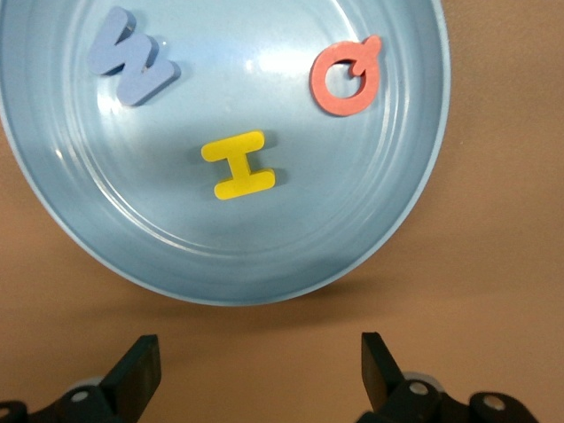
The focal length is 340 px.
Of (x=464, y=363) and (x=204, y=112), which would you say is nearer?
(x=204, y=112)

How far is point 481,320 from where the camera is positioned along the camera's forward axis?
0.21 meters

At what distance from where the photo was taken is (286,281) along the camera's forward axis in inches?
7.12

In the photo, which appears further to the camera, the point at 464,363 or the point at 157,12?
the point at 464,363

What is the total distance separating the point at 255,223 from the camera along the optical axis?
7.33 inches

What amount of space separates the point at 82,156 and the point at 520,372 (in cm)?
29.3

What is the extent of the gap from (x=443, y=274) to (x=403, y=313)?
3.4cm

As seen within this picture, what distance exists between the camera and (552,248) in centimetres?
19.4

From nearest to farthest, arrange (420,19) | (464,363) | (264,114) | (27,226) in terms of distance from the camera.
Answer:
(420,19) < (264,114) < (27,226) < (464,363)

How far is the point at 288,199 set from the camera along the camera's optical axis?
0.18 metres

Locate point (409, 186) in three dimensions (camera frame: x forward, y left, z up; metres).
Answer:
(0.161, -0.060, 0.012)

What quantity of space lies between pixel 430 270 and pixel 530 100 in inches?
4.03

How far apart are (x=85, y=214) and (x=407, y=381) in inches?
6.42

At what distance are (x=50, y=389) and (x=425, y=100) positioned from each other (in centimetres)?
29.1

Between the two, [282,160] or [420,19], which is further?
[282,160]

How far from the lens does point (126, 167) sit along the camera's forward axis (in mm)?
178

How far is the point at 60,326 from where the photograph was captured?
21.6cm

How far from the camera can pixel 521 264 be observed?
7.77 inches

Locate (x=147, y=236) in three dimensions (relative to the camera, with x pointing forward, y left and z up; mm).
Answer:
(184, 72, -13)

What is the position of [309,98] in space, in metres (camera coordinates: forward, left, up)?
(0.167, -0.013, 0.055)

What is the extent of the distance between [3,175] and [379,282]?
8.63 inches

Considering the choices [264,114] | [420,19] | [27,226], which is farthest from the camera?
[27,226]

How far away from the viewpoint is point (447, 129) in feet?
0.57
